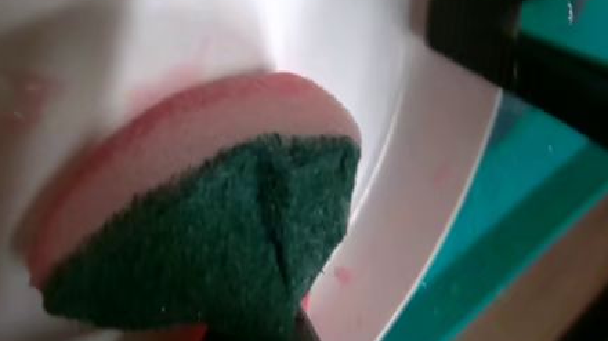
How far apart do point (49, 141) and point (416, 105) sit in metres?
0.090

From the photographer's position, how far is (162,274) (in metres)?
0.066

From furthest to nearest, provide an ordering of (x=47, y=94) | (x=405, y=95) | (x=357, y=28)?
(x=405, y=95) → (x=357, y=28) → (x=47, y=94)

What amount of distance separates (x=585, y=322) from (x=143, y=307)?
1.196 feet

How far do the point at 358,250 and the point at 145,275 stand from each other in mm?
78

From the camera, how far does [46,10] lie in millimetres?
58

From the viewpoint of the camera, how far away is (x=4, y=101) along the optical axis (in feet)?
0.192

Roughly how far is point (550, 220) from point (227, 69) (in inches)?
6.21

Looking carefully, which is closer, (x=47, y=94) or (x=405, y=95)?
(x=47, y=94)

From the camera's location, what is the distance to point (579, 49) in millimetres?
170

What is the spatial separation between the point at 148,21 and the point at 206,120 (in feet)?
0.059

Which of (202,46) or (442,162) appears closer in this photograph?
(202,46)

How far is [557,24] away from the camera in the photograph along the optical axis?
154 millimetres

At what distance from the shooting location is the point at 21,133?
0.062 metres

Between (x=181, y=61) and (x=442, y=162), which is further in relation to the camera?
(x=442, y=162)

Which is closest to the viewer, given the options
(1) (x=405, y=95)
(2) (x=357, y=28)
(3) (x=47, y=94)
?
(3) (x=47, y=94)

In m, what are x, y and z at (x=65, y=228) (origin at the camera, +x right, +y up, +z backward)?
(-0.037, -0.009, -0.067)

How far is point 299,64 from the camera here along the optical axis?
0.090 metres

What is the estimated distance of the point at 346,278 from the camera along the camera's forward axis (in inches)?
5.26

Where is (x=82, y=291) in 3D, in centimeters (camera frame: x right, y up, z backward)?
(-3.4, -1.9, -6.6)

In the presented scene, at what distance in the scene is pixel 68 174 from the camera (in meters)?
0.069

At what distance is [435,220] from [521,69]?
0.178 feet

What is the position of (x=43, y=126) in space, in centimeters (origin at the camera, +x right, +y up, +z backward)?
(-3.9, 0.7, -6.3)
